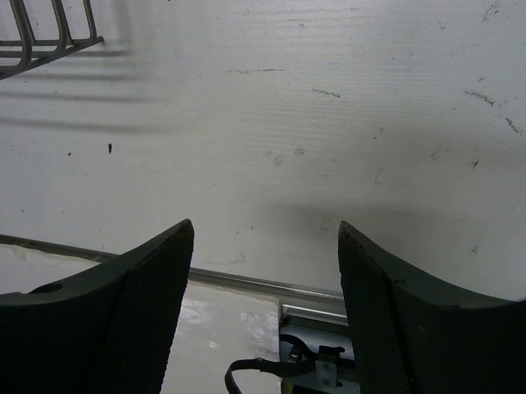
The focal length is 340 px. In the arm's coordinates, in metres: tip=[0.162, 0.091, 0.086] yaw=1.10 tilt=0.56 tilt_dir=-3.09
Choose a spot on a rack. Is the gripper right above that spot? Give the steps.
Rack: at (43, 37)
Going straight down, the gripper lands at: (306, 169)
Gap right in the picture ≈ -0.189 m
Gap up in the picture ≈ 0.076 m
Picture right, in the arm's axes = (cos(yaw), sin(yaw)) = (cos(1.10), sin(1.10)) = (0.454, 0.891)
Picture up, in the arm's axes = (-sin(yaw), cos(yaw)) = (-0.891, 0.454)
Move = gap right × picture right + gap up × picture up = -0.189 × (0.454, 0.891) + 0.076 × (-0.891, 0.454) = (-0.154, -0.134) m
Target = tip + move = (0.162, 0.091) + (-0.154, -0.134) = (0.008, -0.043) m
Length of the move = √((-0.154)² + (-0.134)²) = 0.204 m
Lined up (within 0.02 m)? 0.204 ≥ 0.02, so no
